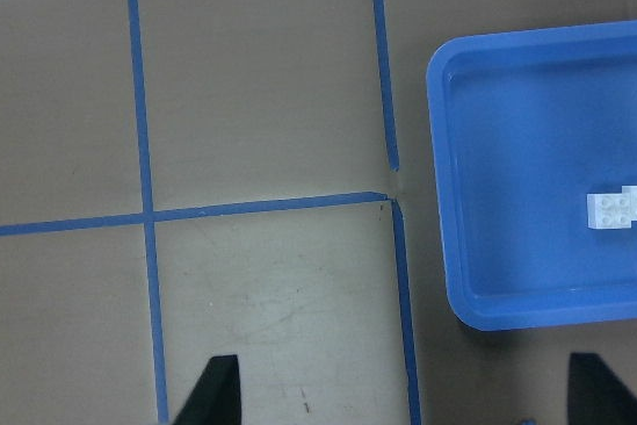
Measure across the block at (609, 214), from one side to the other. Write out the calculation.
Actual size ≈ 3.1 cm
Edge pixels: (609, 194), (609, 228)
Apparent size = 228 − 194 = 34 px
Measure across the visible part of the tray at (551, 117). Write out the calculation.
Actual size ≈ 26.4 cm
Edge pixels: (577, 26), (604, 319)
Apparent size = √((604 − 577)² + (319 − 26)²) = 294 px
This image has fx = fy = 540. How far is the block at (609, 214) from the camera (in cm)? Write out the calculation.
Distance from the camera = focal length × actual size ÷ apparent size = 540 × 3.1 ÷ 34 = 49.2 cm
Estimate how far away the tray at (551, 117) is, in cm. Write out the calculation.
Distance from the camera = focal length × actual size ÷ apparent size = 540 × 26.4 ÷ 294 = 48.5 cm
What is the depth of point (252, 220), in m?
0.52
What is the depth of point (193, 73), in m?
0.53
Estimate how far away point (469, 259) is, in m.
0.51
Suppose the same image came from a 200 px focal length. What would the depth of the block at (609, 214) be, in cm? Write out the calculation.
Distance from the camera = focal length × actual size ÷ apparent size = 200 × 3.1 ÷ 34 = 18.2 cm
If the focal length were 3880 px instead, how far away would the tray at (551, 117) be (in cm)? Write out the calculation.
Distance from the camera = focal length × actual size ÷ apparent size = 3880 × 26.4 ÷ 294 = 348.4 cm
